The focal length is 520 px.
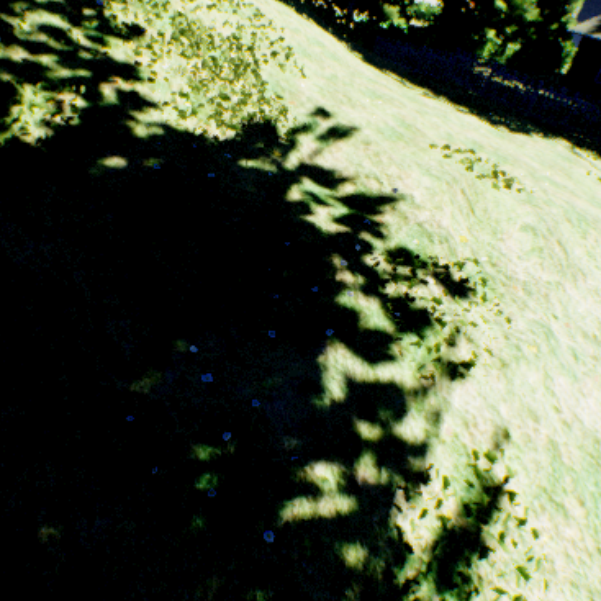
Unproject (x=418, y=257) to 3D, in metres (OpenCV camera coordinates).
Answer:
(1.30, -0.51, 5.95)

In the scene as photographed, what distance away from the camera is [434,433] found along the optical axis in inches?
189

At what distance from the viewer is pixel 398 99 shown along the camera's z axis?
9884 mm

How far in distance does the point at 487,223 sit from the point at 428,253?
1.40 metres

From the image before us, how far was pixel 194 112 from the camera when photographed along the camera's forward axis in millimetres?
6448

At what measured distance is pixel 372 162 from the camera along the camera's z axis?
6972mm

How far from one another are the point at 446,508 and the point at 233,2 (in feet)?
30.6

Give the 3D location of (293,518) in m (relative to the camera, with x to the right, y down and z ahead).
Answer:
(-0.07, 1.53, 3.89)

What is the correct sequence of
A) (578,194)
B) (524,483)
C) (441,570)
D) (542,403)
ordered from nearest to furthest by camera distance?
(441,570), (524,483), (542,403), (578,194)

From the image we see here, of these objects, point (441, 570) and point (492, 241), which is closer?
point (441, 570)

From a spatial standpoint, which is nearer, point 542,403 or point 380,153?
point 542,403

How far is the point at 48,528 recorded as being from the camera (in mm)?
3285

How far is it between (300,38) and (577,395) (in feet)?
26.8

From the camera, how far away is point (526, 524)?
187 inches

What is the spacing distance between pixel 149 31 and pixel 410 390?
6084 mm

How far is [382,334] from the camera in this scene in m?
5.20

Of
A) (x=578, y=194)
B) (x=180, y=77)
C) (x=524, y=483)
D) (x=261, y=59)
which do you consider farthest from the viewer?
(x=578, y=194)

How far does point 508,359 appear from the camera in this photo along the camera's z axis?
18.2 feet

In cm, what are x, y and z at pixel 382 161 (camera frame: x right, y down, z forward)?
(108, -191, 699)

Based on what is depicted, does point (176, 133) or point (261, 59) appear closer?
point (176, 133)

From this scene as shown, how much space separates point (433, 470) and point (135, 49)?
625cm

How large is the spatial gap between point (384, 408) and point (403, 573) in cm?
125

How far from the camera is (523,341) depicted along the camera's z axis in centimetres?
577
